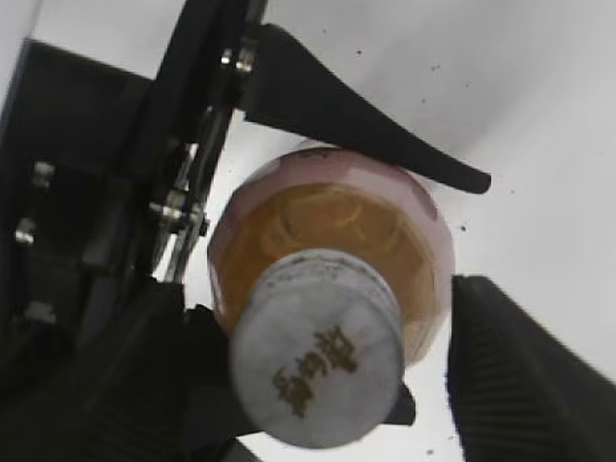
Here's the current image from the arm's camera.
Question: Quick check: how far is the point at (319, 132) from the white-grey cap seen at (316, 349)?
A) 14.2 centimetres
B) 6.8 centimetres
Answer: B

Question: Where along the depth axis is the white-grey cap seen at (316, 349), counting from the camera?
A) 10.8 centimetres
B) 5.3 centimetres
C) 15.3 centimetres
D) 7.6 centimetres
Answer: A

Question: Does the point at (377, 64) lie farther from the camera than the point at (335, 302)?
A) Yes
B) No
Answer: A

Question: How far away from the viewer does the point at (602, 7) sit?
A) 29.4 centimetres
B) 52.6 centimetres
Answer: A

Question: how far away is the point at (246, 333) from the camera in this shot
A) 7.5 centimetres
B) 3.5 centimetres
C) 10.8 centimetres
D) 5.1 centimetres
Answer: C

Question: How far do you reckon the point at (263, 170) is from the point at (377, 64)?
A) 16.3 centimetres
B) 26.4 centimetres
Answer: A

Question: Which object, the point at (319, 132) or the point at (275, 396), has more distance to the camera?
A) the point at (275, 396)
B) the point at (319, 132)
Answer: B

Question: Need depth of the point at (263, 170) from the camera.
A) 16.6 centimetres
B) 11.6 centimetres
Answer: A

